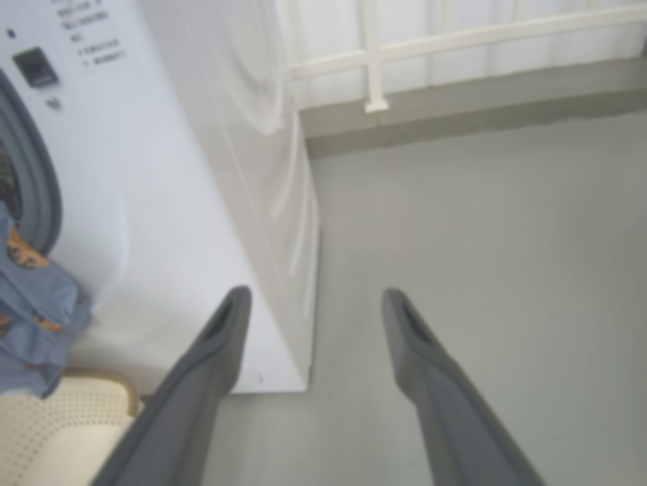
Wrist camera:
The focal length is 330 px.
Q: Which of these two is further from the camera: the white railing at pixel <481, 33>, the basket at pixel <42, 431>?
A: The white railing
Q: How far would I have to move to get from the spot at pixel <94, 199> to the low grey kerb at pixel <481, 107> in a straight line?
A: 0.925 m
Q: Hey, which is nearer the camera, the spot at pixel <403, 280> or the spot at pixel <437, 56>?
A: The spot at pixel <403, 280>
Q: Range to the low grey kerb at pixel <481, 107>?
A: 0.885 m
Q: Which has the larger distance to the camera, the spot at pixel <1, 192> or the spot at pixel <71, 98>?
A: The spot at pixel <1, 192>
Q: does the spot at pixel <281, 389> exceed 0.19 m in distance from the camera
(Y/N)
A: Y
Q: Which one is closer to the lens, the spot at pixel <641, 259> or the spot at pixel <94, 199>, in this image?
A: The spot at pixel <94, 199>
